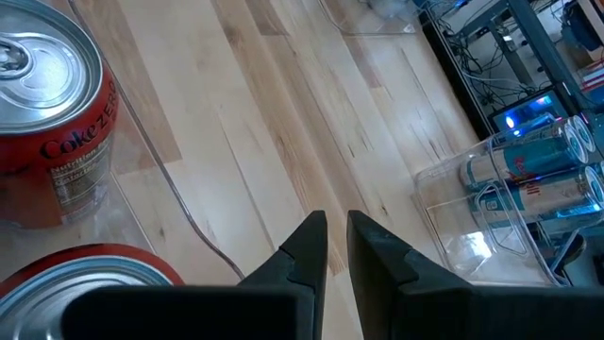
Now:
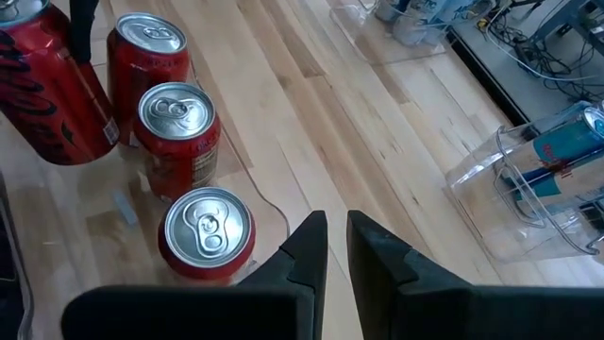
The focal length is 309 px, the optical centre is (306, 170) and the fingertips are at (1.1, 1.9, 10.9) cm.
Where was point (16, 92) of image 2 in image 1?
out of view
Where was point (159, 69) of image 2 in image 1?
out of view
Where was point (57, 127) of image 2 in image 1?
out of view
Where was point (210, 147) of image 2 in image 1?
[97, 143]
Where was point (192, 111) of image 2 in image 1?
[42, 64]
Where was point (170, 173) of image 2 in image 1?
[3, 193]
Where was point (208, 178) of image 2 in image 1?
[95, 187]
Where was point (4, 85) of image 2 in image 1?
out of view
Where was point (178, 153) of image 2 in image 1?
[14, 161]
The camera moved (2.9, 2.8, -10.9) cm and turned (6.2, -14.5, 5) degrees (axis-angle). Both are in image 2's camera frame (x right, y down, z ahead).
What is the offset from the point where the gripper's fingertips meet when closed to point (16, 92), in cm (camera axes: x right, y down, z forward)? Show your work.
Match in image 1: out of view, so can't triangulate
Depth by eye ≈ 20.1 cm
Right of the camera ≈ -19.1 cm
Down from the camera ≈ -5.2 cm
Offset = (right, down, depth) - fingertips = (-19.1, -5.2, 20.1) - (1.1, 1.9, 10.9) = (-20.2, -7.1, 9.2) cm
Between the fingers? no
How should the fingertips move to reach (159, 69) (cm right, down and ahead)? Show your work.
Match in image 1: out of view, so can't triangulate
Depth by eye ≈ 24.7 cm
Right of the camera ≈ -11.9 cm
Down from the camera ≈ -8.2 cm
Offset = (right, down, depth) - fingertips = (-11.9, -8.2, 24.7) - (1.1, 1.9, 10.9) = (-13.0, -10.1, 13.8) cm
Between the fingers? no
